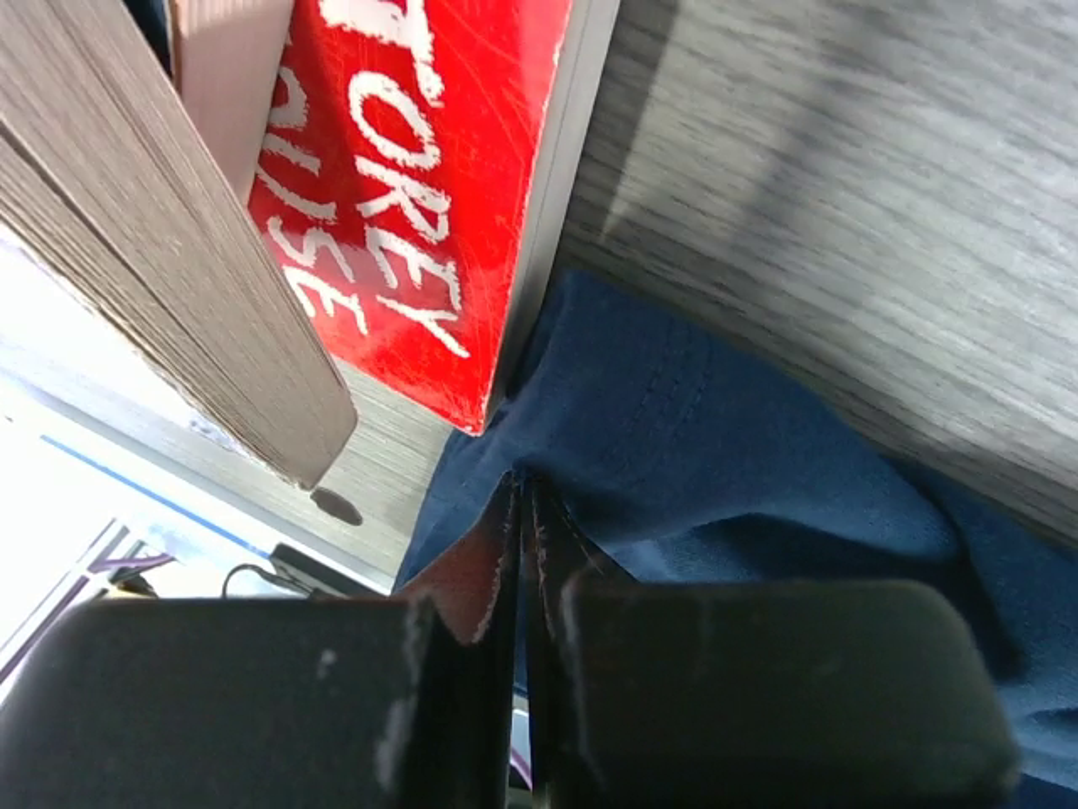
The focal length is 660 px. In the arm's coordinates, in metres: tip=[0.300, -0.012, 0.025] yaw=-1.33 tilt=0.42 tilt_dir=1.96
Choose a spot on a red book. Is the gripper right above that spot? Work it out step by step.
Red book: pixel (430, 186)
Going straight down, the gripper lands at: (550, 439)
Error right in the picture ≈ -0.009 m
Error up in the picture ≈ 0.081 m
Picture right, in the arm's axes = (cos(yaw), sin(yaw)) = (cos(-1.33), sin(-1.33)) = (0.238, -0.971)
Picture up, in the arm's axes = (-sin(yaw), cos(yaw)) = (0.971, 0.238)
Move = error right · picture right + error up · picture up = -0.009 · (0.238, -0.971) + 0.081 · (0.971, 0.238) = (0.077, 0.028) m
Goal = tip + move = (0.300, -0.012) + (0.077, 0.028) = (0.377, 0.016) m
Distance to move = √(0.077² + 0.028²) = 0.082 m
Lined up (within 0.02 m)? 0.082 ≥ 0.02, so no
